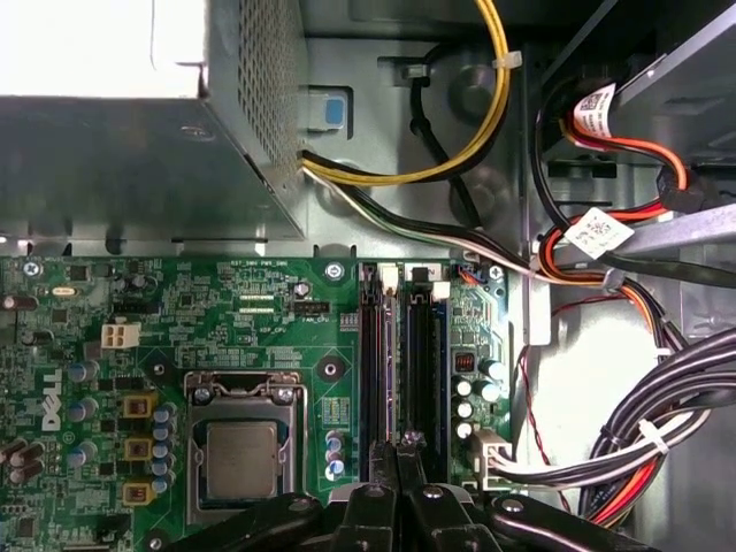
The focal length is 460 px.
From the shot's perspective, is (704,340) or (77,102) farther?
(704,340)

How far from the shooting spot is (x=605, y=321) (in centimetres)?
22.5

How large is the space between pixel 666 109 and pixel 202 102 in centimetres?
15.9

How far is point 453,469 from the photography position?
0.20 metres

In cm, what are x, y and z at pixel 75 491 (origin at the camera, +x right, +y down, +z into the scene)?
(-12.7, 9.1, 19.6)

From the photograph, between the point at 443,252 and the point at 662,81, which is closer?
the point at 662,81

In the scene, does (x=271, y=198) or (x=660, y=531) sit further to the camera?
(x=660, y=531)

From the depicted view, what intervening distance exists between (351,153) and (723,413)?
228 millimetres

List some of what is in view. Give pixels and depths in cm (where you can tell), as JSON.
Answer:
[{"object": "red cable", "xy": [644, 145]}, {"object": "silver processor", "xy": [243, 461], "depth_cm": 19.4}, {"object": "motherboard", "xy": [289, 346], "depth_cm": 20.3}, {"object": "yellow cable", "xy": [503, 93]}]

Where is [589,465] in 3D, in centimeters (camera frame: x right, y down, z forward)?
(7.7, 6.4, 15.7)

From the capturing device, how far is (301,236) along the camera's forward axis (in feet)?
0.66

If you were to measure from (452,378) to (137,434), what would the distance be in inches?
5.47

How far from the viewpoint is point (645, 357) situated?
0.23 metres

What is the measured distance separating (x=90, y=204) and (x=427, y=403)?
0.474 feet

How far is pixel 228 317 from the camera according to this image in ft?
0.67

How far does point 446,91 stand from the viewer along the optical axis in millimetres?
222

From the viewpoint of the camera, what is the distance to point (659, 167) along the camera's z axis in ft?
0.71

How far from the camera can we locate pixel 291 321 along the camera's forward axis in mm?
204
